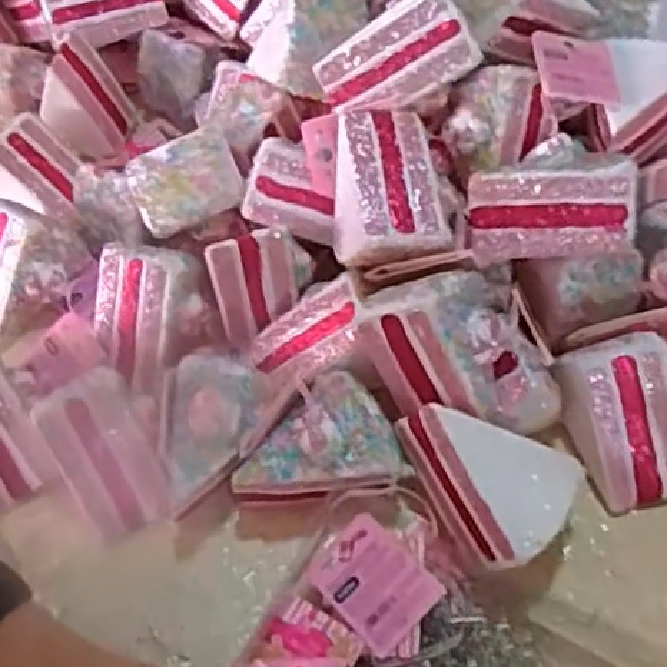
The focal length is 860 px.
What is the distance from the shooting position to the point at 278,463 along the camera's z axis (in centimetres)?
47.2

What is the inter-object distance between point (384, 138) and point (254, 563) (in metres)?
0.260

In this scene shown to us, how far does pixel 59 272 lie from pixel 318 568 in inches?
10.47

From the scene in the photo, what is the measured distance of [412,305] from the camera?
1.489 ft

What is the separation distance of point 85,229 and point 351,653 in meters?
0.335

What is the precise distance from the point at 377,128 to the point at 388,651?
0.289 m

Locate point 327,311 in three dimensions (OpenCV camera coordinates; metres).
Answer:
(-0.004, -0.014, 0.520)

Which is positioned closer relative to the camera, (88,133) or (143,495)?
(143,495)

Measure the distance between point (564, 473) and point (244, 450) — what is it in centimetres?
16.9

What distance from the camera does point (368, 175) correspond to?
0.509 meters

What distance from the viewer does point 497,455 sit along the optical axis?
450 mm

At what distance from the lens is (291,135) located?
1.866ft

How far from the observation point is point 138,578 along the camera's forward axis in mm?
491

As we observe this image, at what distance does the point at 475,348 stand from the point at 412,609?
137 millimetres

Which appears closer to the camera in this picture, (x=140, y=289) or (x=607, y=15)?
(x=140, y=289)

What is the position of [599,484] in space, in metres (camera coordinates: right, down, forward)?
(0.150, 0.085, 0.505)

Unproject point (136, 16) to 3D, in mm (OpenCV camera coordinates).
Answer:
(-154, -249, 653)

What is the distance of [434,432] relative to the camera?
45.2cm

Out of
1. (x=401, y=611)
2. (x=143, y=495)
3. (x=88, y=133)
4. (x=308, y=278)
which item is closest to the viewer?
(x=401, y=611)

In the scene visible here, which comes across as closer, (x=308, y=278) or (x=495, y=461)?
(x=495, y=461)

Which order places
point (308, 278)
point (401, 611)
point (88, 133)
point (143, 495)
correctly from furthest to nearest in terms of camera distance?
point (88, 133), point (308, 278), point (143, 495), point (401, 611)

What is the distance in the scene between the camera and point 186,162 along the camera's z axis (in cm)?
53.9

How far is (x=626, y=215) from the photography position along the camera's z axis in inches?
19.61
